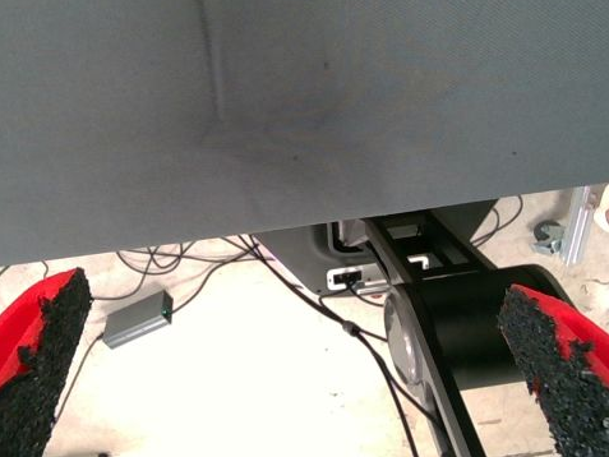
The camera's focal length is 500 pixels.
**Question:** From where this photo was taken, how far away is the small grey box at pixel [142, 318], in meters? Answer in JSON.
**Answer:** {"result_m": 1.405}

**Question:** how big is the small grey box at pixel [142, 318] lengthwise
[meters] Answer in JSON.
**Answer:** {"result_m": 0.220}

